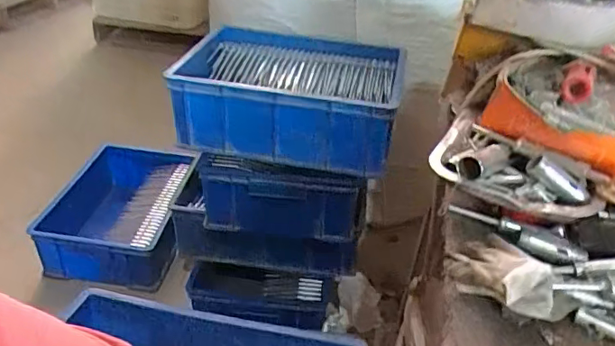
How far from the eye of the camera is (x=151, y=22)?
218.4cm

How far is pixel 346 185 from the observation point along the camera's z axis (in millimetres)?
903

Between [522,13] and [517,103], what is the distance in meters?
0.164

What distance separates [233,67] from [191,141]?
0.256m

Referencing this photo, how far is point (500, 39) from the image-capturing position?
2.243 feet

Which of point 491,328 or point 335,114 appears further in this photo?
point 335,114

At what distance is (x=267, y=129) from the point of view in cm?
87.1

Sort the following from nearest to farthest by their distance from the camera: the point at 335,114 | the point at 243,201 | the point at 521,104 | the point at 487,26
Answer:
the point at 521,104, the point at 487,26, the point at 335,114, the point at 243,201

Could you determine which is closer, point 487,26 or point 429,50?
point 487,26

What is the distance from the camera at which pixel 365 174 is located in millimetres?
894

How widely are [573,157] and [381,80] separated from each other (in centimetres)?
54.5

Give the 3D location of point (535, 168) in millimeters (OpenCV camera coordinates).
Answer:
(240, -5, 541)

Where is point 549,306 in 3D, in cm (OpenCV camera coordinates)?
(21.9, 12.1, 46.3)

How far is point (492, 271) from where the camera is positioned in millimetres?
475

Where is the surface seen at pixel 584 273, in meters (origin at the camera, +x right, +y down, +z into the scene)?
(0.277, 0.100, 0.513)

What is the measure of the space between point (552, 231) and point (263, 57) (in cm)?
67.6

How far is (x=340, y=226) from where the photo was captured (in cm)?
95.1

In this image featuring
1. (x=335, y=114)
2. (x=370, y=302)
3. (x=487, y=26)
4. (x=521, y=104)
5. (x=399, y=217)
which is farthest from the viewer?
(x=399, y=217)

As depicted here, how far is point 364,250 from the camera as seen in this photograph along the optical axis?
153.2cm

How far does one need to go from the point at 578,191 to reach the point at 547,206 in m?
0.041

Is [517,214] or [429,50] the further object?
[429,50]

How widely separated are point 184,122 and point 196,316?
14.33 inches

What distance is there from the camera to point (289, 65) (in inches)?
41.94
